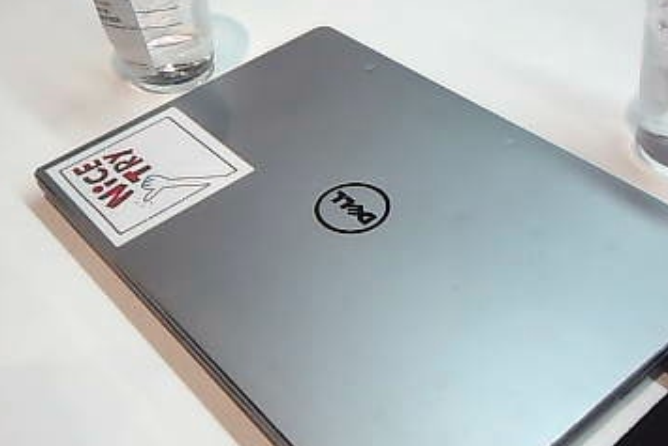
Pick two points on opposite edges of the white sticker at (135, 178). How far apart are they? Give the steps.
True size: about 8.8 cm
Opposite edges: (82, 208), (211, 137)
Size in pixels = sqrt((211 - 82)^2 + (208 - 137)^2) = 147 px
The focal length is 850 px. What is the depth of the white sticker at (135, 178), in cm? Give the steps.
Depth = focal length * true size / size in pixels = 850 * 8.8 / 147 = 50.9 cm
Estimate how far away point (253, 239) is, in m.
0.451
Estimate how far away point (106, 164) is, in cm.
51.3
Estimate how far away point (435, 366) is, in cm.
38.0
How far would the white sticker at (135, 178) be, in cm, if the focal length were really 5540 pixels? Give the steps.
Depth = focal length * true size / size in pixels = 5540 * 8.8 / 147 = 331.6 cm
